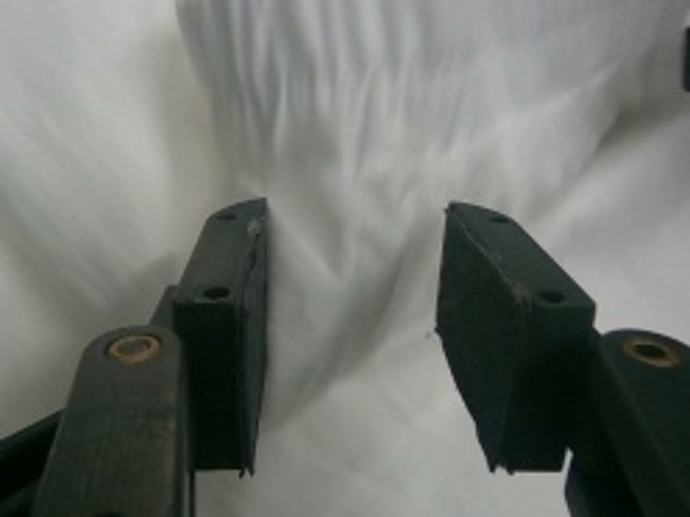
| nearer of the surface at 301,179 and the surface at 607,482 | the surface at 607,482 |
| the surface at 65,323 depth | 13.1 cm |
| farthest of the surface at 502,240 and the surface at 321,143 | the surface at 321,143 |
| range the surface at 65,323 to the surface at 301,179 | 6.9 cm |
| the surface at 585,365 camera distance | 7.6 cm |
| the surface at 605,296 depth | 21.1 cm |
